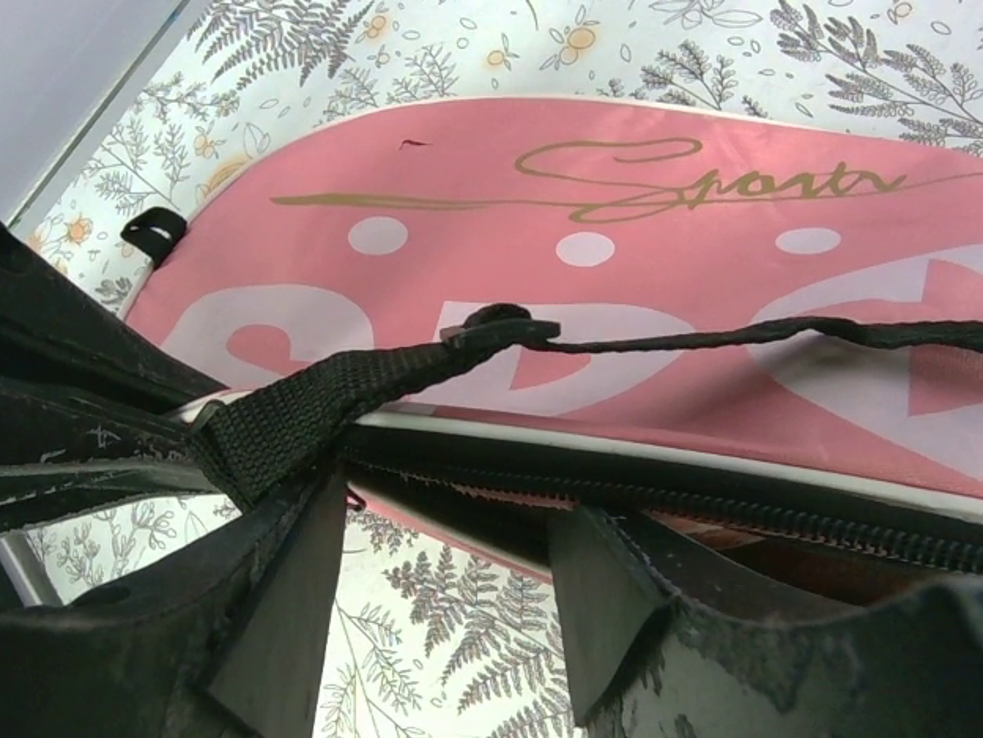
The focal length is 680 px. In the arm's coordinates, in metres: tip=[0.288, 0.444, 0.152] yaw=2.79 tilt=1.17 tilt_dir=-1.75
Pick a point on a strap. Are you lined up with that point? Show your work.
Strap: at (292, 402)
Where the gripper would land if lowered straight down: (442, 470)
Error right in the picture ≈ -0.015 m
Error up in the picture ≈ 0.009 m
Picture right, in the arm's axes = (cos(yaw), sin(yaw)) = (cos(2.79), sin(2.79)) = (-0.939, 0.344)
Picture up, in the arm's axes = (-sin(yaw), cos(yaw)) = (-0.344, -0.939)
Move = error right × picture right + error up × picture up = -0.015 × (-0.939, 0.344) + 0.009 × (-0.344, -0.939) = (0.011, -0.014) m
New position = tip + move = (0.288, 0.444) + (0.011, -0.014) = (0.299, 0.430) m
Length of the move = √(0.011² + (-0.014)²) = 0.018 m
Lined up (within 0.02 m)? 0.018 < 0.02, so yes
